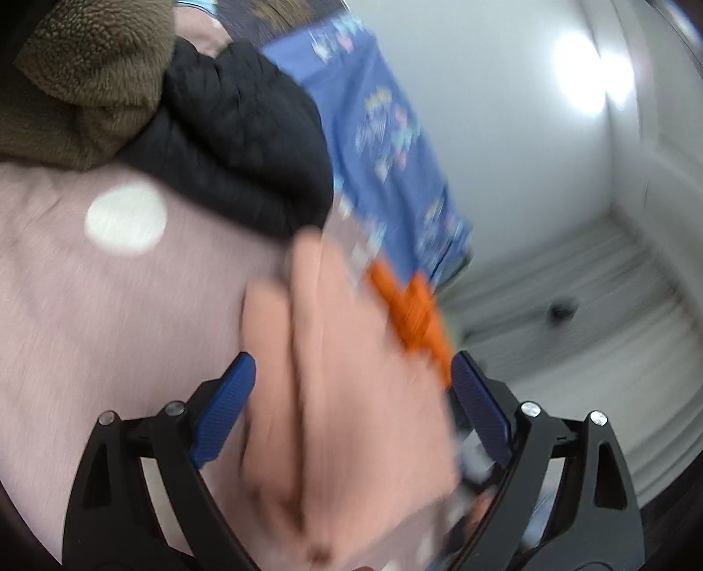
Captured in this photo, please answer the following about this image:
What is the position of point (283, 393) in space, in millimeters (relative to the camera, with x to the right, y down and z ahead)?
(-46, 74, 163)

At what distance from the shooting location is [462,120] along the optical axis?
3.584 ft

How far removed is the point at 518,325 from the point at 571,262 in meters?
0.641

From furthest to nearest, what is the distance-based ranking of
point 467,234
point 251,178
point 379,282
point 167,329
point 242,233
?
point 467,234 > point 379,282 > point 242,233 > point 251,178 > point 167,329

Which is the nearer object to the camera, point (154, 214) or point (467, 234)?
point (154, 214)

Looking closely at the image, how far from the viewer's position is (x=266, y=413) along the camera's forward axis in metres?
0.152

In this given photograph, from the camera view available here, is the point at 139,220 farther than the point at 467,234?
No

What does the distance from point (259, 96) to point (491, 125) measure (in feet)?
4.528

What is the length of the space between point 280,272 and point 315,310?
0.108m

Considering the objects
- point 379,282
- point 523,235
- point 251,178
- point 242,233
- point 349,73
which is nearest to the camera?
point 251,178

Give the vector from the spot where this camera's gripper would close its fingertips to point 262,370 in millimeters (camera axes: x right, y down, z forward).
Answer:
(-61, 26, 39)

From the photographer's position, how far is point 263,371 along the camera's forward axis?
0.169m

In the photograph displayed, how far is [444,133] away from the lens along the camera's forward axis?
1136mm

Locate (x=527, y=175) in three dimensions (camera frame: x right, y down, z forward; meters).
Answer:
(1.053, -0.635, 1.303)

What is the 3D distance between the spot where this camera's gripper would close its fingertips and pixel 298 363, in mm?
60

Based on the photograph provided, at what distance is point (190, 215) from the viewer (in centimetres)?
20.4

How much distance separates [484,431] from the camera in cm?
7.5

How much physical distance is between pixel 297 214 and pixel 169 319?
0.166m

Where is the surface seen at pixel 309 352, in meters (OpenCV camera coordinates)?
(-0.029, 0.049, 0.178)

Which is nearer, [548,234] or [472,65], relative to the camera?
[472,65]

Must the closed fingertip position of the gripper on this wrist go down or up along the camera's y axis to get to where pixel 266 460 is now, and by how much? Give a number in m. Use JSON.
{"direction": "down", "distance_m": 0.076}

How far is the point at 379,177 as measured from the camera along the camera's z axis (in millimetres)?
1060

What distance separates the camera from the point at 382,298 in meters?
0.625

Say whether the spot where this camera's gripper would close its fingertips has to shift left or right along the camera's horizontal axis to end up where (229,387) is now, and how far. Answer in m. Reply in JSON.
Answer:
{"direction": "left", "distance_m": 0.045}

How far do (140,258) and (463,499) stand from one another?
625mm

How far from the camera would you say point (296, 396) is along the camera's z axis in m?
0.165

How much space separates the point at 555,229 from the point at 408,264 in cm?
128.4
